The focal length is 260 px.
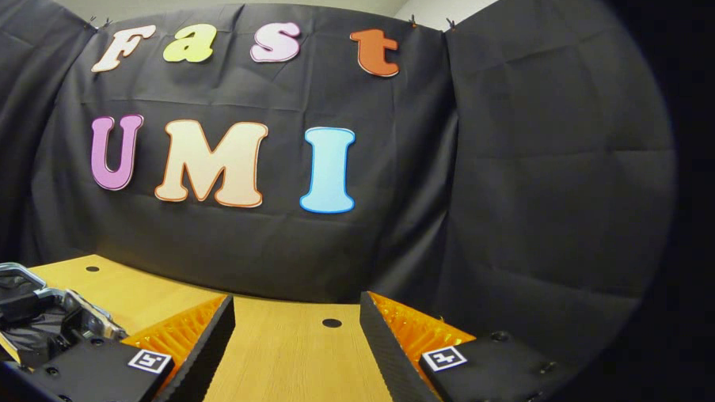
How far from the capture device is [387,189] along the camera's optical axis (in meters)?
0.844

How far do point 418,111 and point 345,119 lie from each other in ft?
0.942

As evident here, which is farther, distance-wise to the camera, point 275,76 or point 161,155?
point 275,76

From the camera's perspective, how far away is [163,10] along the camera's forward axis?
618mm

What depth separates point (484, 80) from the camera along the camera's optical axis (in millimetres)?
775

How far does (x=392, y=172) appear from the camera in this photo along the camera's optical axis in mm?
848

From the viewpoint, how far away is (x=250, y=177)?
0.731 m

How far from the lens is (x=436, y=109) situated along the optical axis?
90.7cm

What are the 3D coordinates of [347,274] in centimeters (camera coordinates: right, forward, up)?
(-2.6, 82.6, -28.3)

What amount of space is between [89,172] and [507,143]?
56.63 inches

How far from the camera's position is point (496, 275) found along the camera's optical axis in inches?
26.80

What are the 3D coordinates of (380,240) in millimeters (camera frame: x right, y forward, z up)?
(82, 861, -155)

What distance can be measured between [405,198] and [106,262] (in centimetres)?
113.9

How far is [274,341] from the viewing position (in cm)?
50.3

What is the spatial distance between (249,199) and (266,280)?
307mm

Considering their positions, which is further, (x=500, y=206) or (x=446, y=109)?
(x=446, y=109)

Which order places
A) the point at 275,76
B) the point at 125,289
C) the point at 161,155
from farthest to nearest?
the point at 275,76 → the point at 161,155 → the point at 125,289

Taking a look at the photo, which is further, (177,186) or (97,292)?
(177,186)

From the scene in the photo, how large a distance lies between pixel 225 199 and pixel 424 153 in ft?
2.327

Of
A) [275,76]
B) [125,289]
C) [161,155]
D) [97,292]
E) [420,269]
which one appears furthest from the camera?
[420,269]

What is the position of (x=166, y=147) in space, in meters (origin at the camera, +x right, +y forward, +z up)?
(-0.611, 0.635, 0.194)

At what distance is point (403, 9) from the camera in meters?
1.792

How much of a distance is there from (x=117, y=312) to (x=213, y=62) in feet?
3.225
